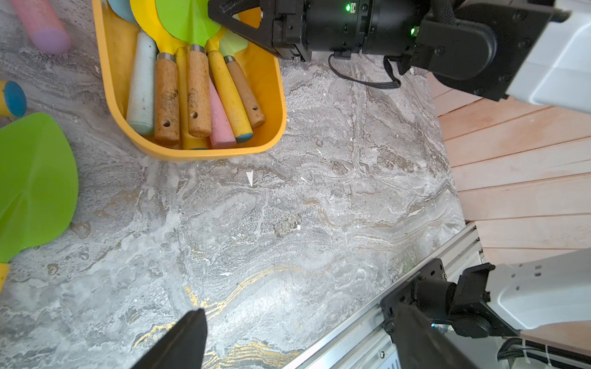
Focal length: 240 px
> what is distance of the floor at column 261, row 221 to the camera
Around 12.2 inches.
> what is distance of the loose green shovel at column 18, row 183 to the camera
Around 7.8 inches.
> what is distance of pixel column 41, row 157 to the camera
Around 8.1 inches.
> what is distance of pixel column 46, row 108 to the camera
Around 8.7 inches.
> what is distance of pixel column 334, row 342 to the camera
Around 13.4 inches.
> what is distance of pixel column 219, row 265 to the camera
Around 10.8 inches.
